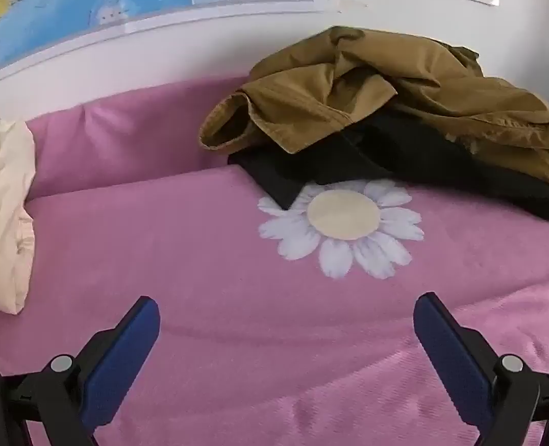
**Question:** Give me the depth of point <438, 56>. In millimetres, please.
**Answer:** 292 mm.

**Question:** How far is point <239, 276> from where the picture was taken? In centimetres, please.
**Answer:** 23.7 cm.

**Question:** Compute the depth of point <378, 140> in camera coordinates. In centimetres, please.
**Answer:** 28.1 cm.

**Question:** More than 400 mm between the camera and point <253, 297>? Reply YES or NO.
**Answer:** NO.

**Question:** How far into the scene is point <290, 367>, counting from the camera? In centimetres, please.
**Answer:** 18.5 cm.

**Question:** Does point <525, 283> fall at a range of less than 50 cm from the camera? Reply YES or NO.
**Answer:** YES.

